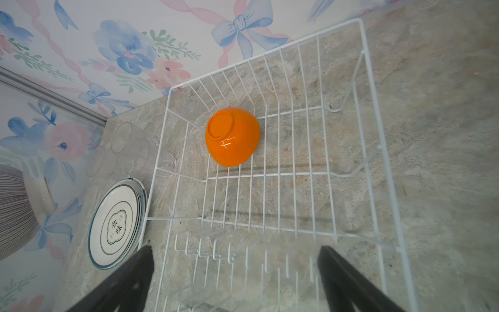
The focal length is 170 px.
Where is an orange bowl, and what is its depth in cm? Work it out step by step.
Location: (232, 136)
Endpoints: (205, 137), (260, 137)
Size in the image = 260 − 205 = 55 px
True size ≈ 10.3 cm
Distance = focal length × true size ÷ size in the image = 170 × 10.3 ÷ 55 = 31.8 cm
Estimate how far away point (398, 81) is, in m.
0.279
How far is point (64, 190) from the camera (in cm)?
62.6
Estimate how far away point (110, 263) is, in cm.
39.6
